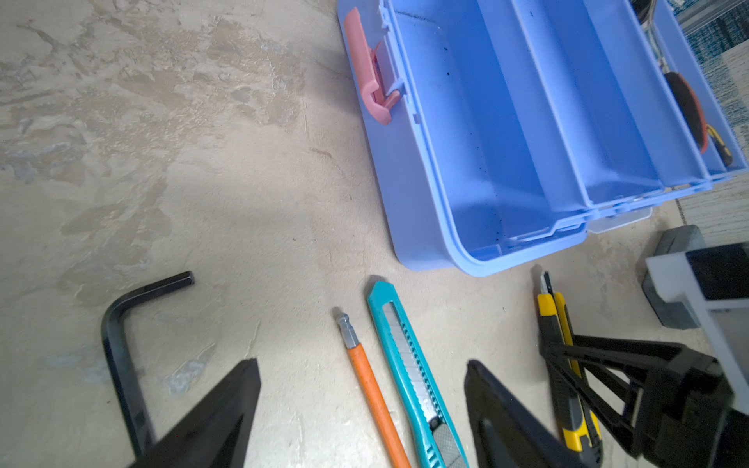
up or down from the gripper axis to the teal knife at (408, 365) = down
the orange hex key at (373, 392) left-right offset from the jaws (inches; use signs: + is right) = 0.4
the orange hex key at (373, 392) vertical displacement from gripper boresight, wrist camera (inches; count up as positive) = -3.3
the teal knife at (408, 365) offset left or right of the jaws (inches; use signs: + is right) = 1.5
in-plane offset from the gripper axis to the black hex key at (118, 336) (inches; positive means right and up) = [-4.9, -0.8]
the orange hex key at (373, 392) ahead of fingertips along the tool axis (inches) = 1.9
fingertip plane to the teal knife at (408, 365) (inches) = 2.6
